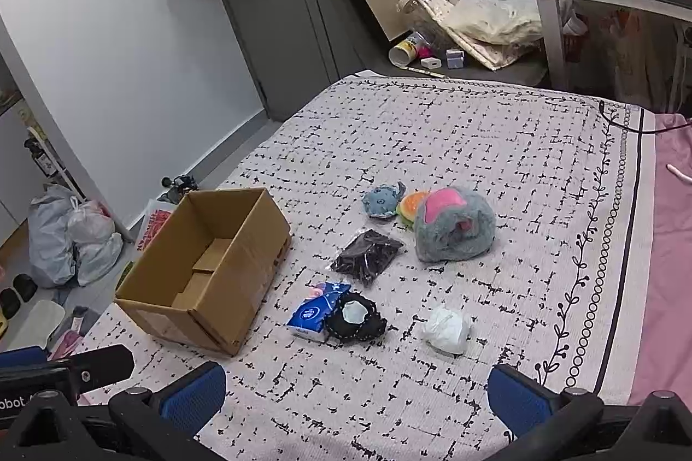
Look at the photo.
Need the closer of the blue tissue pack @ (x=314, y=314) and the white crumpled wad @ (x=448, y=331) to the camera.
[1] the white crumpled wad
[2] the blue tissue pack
1
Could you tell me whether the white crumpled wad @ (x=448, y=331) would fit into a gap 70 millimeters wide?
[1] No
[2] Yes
2
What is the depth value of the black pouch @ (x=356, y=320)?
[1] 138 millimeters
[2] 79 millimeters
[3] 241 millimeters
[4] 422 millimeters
4
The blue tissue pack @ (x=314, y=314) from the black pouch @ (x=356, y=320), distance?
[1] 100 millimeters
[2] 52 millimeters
2
